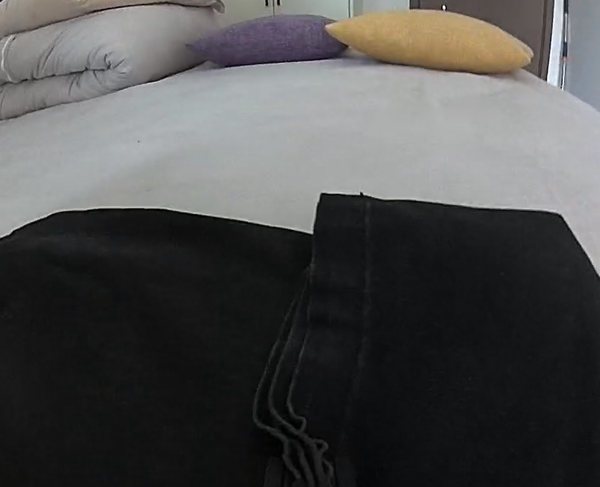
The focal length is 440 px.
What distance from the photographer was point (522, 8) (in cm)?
305.7

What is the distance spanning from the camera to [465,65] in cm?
101.8

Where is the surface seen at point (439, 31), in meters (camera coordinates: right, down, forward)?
(0.340, -0.562, 1.012)

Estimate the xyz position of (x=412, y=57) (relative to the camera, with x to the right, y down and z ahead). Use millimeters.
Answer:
(277, -491, 1050)

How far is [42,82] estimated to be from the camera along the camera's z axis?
1.197 metres

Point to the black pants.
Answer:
[89, 396]

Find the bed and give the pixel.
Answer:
(377,144)

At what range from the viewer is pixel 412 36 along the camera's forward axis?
1.028 meters

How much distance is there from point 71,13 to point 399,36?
93.6 centimetres

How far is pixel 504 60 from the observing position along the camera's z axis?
0.984 meters

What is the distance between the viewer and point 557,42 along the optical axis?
10.137ft

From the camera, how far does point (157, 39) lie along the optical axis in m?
1.219

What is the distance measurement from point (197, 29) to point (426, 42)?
0.842m

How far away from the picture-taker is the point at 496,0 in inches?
121.46

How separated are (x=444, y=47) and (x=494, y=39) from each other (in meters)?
0.136

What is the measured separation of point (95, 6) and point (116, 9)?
69 millimetres
